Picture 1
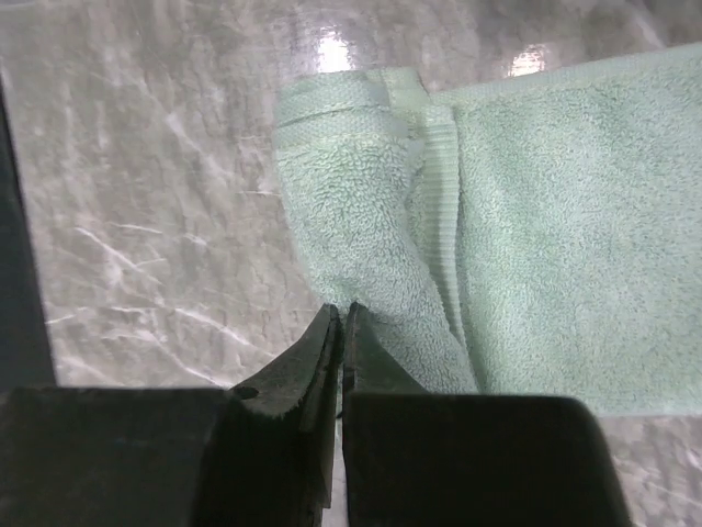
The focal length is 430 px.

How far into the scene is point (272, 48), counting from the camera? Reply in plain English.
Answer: By my estimate, point (272, 48) is 17.3 centimeters from the camera.
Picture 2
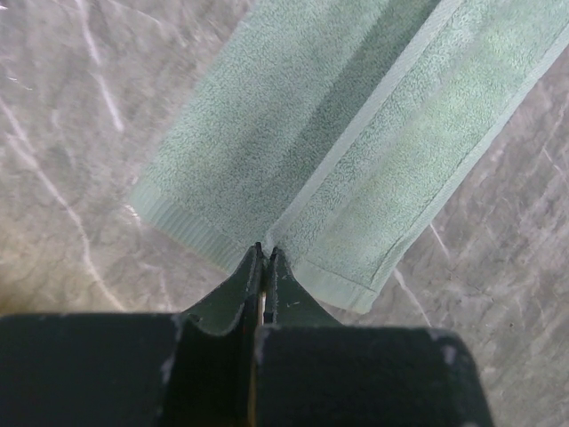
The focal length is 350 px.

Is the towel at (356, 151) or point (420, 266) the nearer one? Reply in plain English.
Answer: Comparing the towel at (356, 151) and point (420, 266), the smaller distance from the camera belongs to the towel at (356, 151).
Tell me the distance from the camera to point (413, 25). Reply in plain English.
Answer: The depth of point (413, 25) is 15.9 centimeters.
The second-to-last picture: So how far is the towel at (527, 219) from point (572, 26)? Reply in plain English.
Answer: The towel at (527, 219) and point (572, 26) are 6.8 centimeters apart.
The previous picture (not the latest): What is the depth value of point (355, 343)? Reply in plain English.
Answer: Along the camera's viewing axis, point (355, 343) is 10.6 centimeters out.
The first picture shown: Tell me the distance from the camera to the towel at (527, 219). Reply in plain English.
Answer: From the lens, the towel at (527, 219) is about 16.0 centimeters away.
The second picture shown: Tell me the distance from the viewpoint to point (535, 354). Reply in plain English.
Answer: The photo places point (535, 354) at a depth of 22.6 centimeters.
